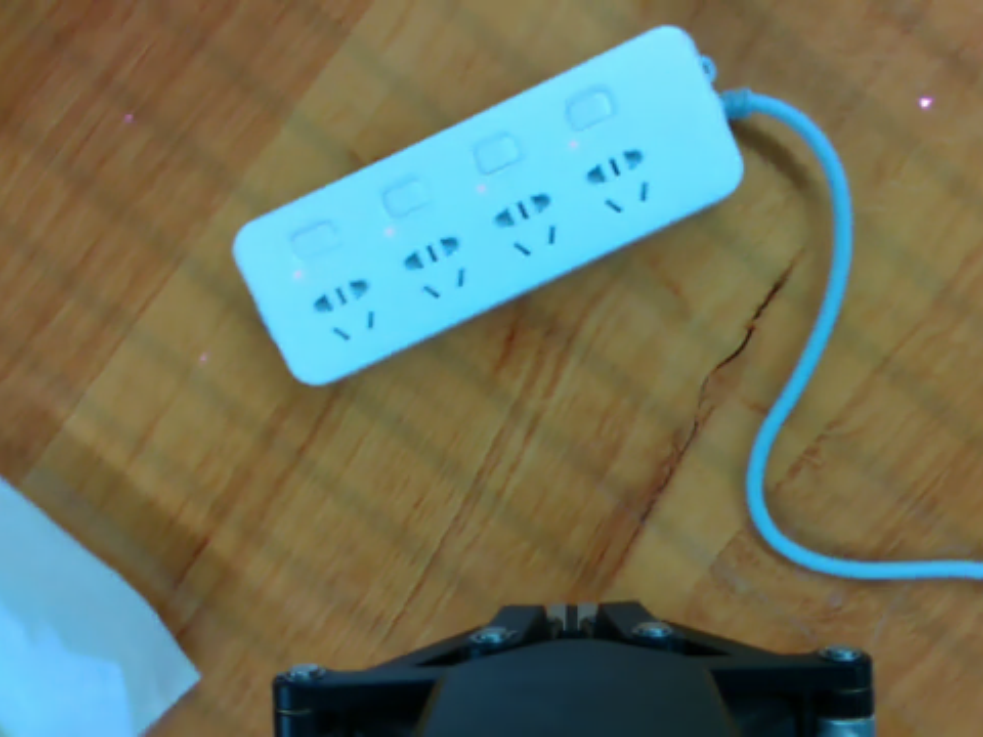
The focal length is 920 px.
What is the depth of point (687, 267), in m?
0.416
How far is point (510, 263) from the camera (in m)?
0.389
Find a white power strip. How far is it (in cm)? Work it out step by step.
Pixel: (490, 215)
Endpoints: (262, 317), (726, 96)
Span in pixels = sqrt((726 - 262)**2 + (317 - 96)**2) = 514 px
Real span ~ 21.4 cm
Distance from the camera = focal length * real span / span in pixels = 920 * 21.4 / 514 = 38.3 cm
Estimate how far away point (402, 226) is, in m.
0.387
